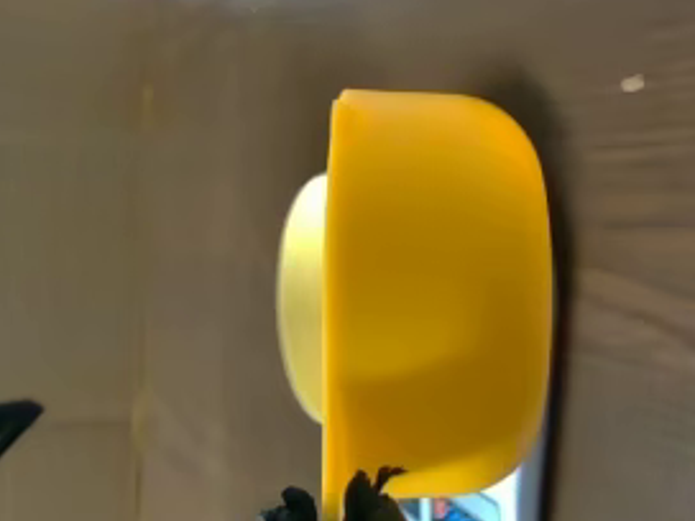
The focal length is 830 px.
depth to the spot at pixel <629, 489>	33.5 centimeters
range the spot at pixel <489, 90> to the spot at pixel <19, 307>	84.8 centimeters
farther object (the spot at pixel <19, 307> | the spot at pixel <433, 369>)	the spot at pixel <19, 307>
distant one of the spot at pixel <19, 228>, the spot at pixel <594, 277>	the spot at pixel <19, 228>
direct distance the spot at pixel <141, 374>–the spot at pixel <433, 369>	109.7 centimeters
